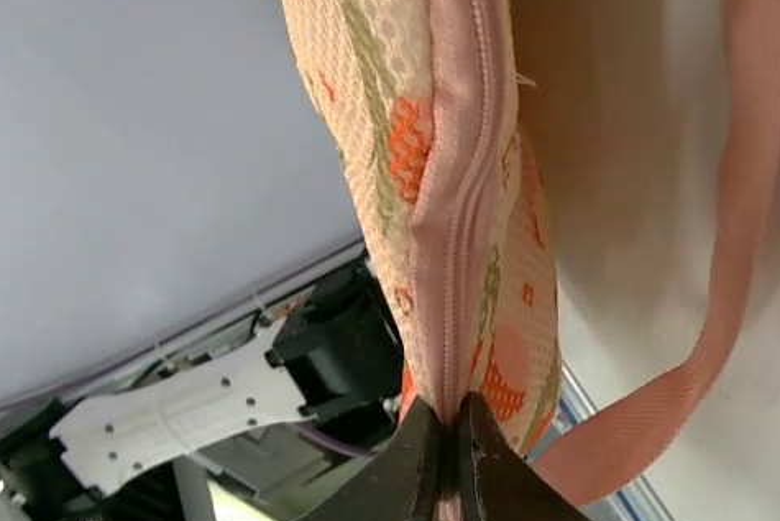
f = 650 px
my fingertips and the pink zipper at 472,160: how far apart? 5.9 centimeters.
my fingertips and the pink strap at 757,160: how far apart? 8.1 centimeters.
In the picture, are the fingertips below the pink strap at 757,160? Yes.
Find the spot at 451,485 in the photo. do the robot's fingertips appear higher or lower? Higher.
